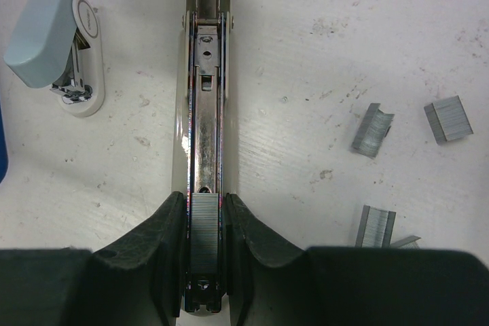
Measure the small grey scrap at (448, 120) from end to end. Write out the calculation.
Physical size ~ 2.0 cm
Opposite edges: (441, 100), (455, 138)
Apparent size = sqrt((455 - 441)**2 + (138 - 100)**2) = 40 px
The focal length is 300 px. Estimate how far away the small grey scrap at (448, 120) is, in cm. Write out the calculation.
Distance = focal length * physical size / apparent size = 300 * 2.0 / 40 = 15.0 cm
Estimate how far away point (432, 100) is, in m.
0.15
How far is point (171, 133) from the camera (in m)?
0.17
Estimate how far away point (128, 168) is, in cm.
17.2
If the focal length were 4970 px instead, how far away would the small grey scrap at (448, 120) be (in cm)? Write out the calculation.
Distance = focal length * physical size / apparent size = 4970 * 2.0 / 40 = 248.5 cm
